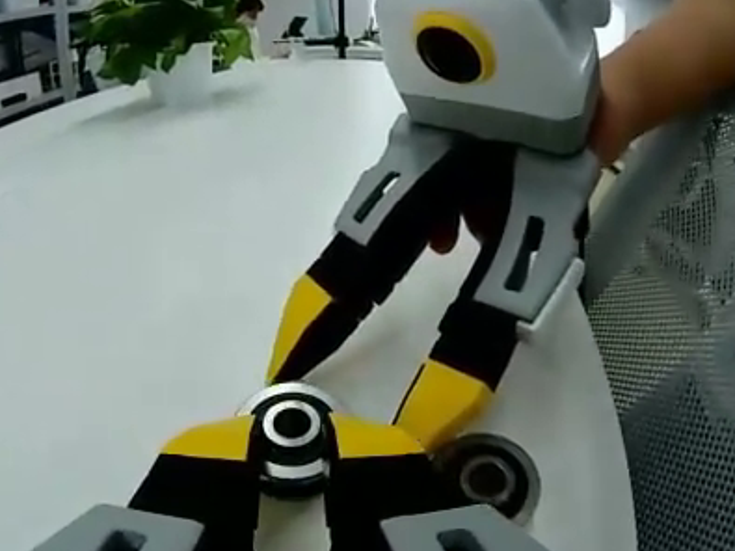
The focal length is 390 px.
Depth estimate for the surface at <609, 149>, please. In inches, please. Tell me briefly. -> Approximately 6.2 inches.
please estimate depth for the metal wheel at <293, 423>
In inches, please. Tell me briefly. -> Estimated at 5.1 inches.
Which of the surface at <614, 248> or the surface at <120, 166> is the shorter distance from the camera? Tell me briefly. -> The surface at <614, 248>, by the look of it.
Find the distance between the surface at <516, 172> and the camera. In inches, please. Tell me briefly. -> Roughly 5.2 inches.
